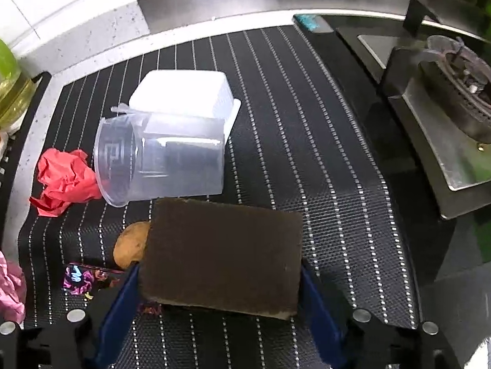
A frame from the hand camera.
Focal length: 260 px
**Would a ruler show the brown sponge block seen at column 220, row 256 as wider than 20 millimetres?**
yep

